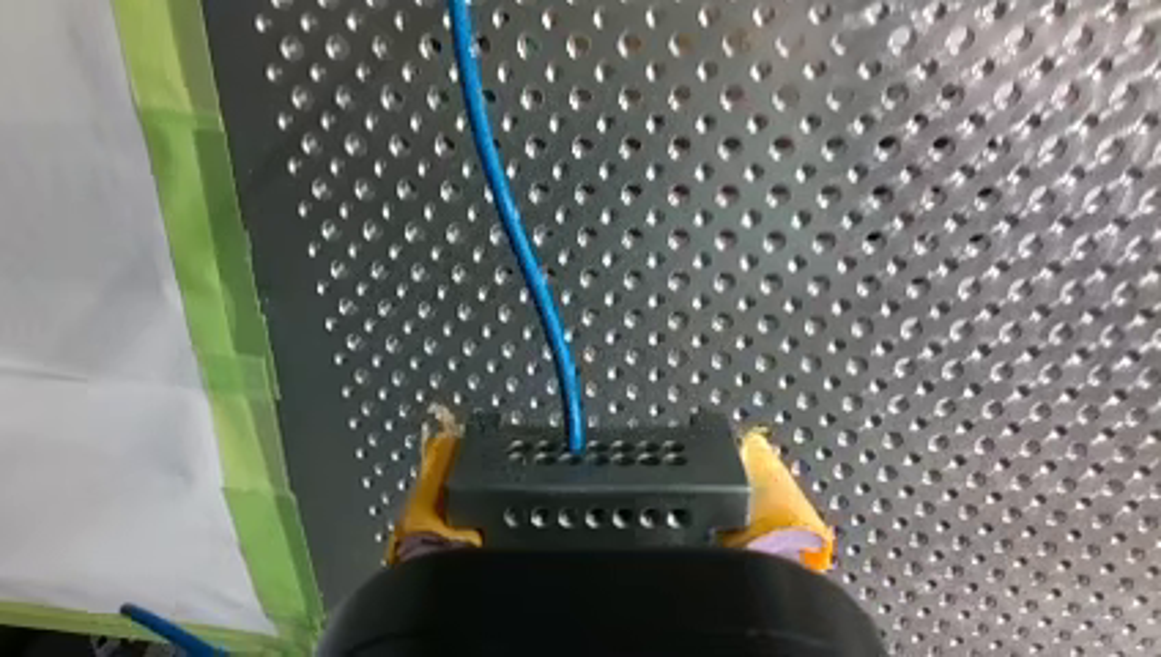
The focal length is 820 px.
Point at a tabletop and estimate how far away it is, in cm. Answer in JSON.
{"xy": [888, 275], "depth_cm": 34.8}
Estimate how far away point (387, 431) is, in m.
0.436
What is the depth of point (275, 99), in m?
0.354
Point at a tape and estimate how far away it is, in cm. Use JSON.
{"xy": [206, 275], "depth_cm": 40.5}
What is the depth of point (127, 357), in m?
0.444
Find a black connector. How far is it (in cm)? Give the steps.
Pixel: (603, 516)
Edge pixels: (444, 479), (746, 479)
Size in the image = 746 - 444 = 302 px
Actual size: about 4.1 cm
Distance = focal length * actual size / size in the image = 820 * 4.1 / 302 = 11.1 cm
